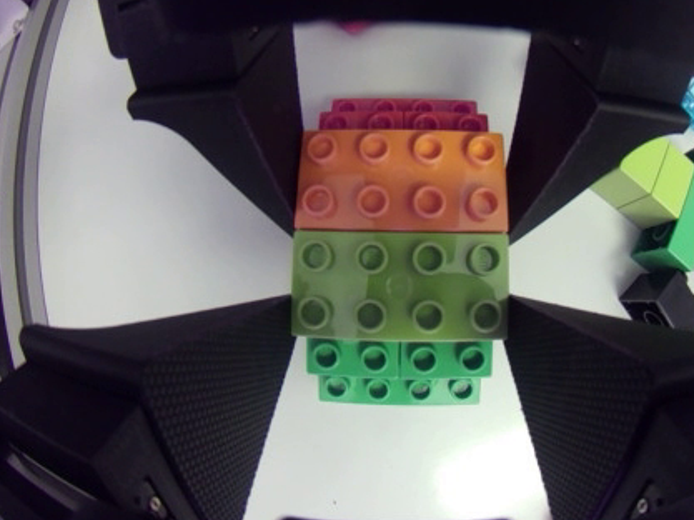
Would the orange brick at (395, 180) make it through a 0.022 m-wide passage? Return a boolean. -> False
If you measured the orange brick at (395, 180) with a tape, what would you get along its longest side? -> About 0.069 m
